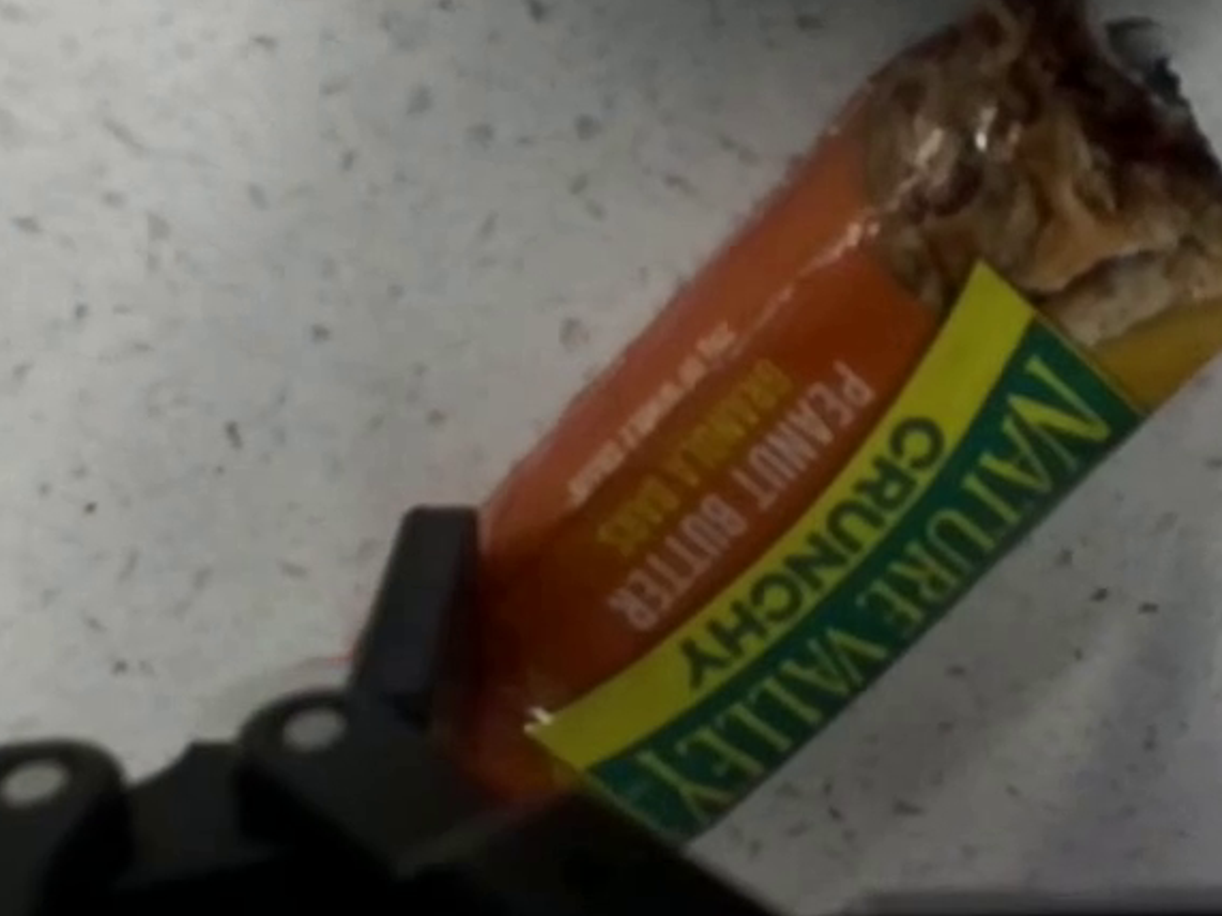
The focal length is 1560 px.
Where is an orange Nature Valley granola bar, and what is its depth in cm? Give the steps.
Location: (1006, 257)
Endpoints: (692, 278), (962, 588)
Span in pixels = sqrt((962 - 692)^2 + (588 - 278)^2) = 411 px
Actual span: about 4.3 cm
Distance = focal length * actual span / span in pixels = 1560 * 4.3 / 411 = 16.3 cm
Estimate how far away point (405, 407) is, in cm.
17.5
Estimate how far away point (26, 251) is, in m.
0.164
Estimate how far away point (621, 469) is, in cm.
15.9
